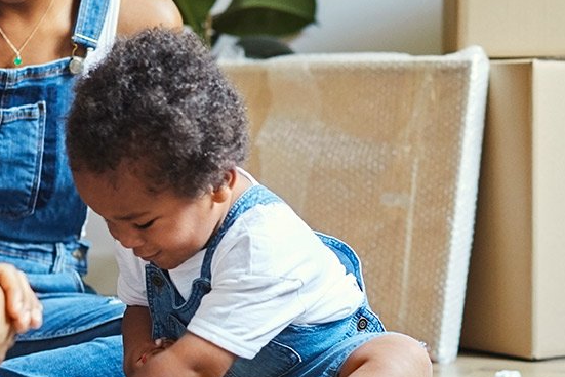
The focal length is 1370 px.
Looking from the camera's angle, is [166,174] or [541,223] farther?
[541,223]

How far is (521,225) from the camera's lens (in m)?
2.04

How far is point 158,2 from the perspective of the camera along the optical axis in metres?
1.67

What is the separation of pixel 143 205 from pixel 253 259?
116 mm

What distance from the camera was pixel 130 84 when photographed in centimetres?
129

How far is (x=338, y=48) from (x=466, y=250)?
645mm

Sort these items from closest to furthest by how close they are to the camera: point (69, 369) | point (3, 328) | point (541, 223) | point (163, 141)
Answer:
1. point (3, 328)
2. point (163, 141)
3. point (69, 369)
4. point (541, 223)

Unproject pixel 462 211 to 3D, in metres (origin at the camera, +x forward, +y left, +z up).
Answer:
(2.06, -0.27, -0.03)

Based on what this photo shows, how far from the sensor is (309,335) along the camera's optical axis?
1373 mm

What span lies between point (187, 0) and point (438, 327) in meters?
0.70

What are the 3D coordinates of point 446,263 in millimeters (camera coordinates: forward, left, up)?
(2038, -244, -112)

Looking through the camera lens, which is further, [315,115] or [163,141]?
[315,115]

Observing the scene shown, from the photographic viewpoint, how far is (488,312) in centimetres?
212

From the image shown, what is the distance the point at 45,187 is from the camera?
1605 millimetres

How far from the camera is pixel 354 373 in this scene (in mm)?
1353

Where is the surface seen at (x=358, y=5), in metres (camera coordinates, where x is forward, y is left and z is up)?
(2.57, -0.14, 0.34)

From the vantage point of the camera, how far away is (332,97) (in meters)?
2.13

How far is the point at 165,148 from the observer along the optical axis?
4.17 feet

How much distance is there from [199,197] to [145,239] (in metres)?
0.07

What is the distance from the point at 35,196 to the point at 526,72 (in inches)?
31.3

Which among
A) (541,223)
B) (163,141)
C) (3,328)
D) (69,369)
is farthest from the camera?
(541,223)

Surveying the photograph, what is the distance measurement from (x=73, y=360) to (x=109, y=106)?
377 mm

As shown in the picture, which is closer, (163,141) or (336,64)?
(163,141)
